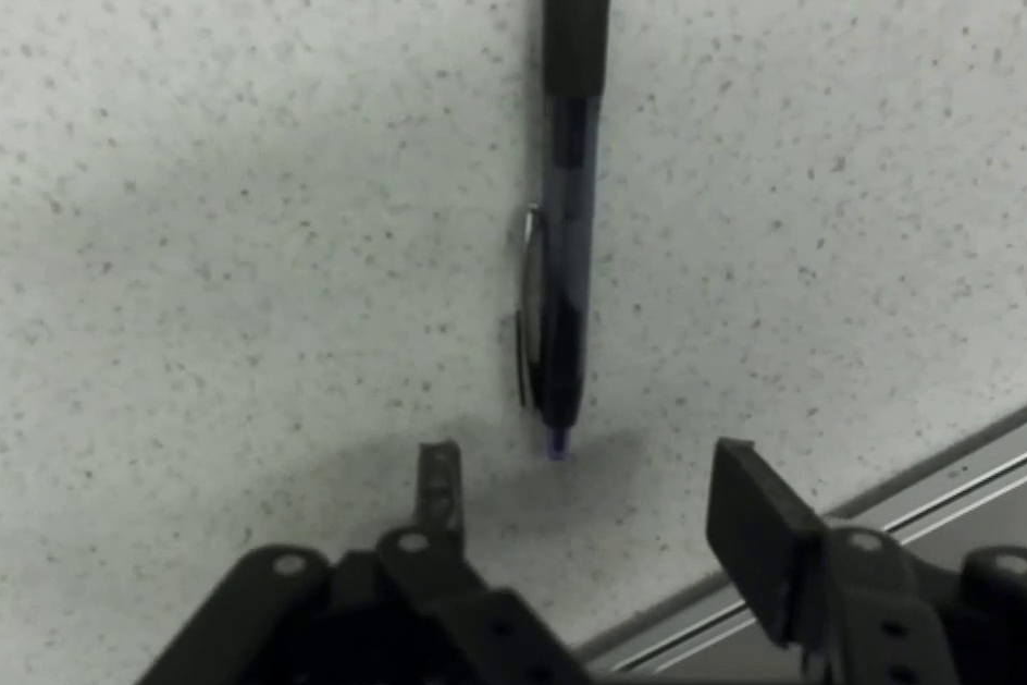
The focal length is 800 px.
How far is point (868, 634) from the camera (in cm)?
9.4
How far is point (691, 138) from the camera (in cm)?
15.9
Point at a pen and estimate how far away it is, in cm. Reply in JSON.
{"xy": [555, 281], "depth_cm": 16.2}
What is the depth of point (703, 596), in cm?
21.5
